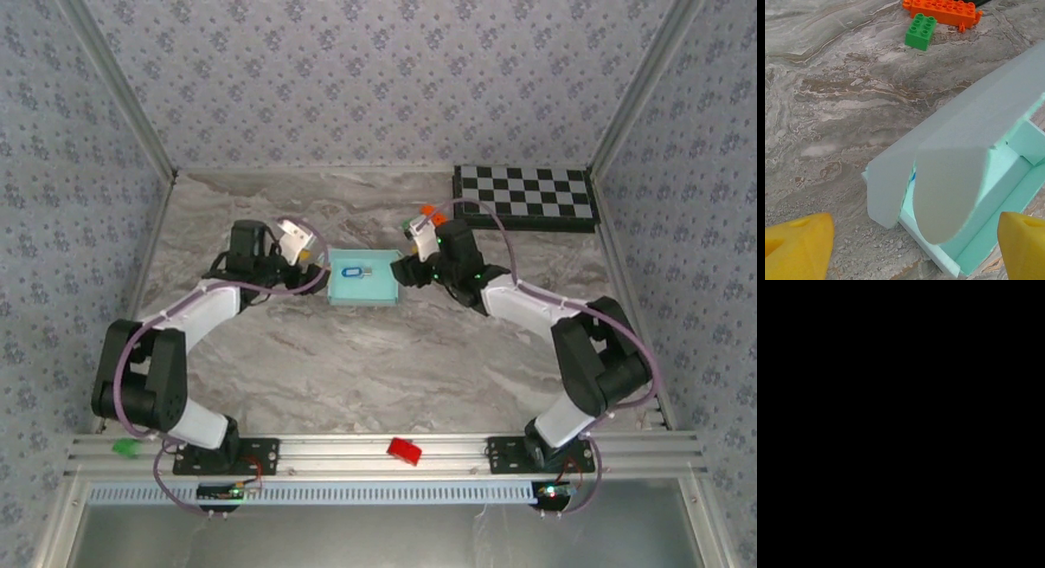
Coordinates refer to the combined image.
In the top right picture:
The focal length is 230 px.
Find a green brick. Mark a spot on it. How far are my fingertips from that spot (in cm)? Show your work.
Where the fingertips would meet: pixel (915, 226), depth ~ 9.3 cm
Green brick: pixel (921, 32), depth ~ 30.2 cm
Ahead = object depth - fingertip depth = 30.2 - 9.3 = 20.9 cm
Right of the fingertips ~ 1.1 cm
Down from the fingertips ~ -17.8 cm
Distance = sqrt(ahead**2 + right**2 + down**2) = sqrt(20.9**2 + 1.1**2 + (-17.8)**2) = 27.5 cm
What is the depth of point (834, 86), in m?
0.270
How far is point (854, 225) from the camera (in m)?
0.199
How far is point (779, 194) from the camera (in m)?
0.204
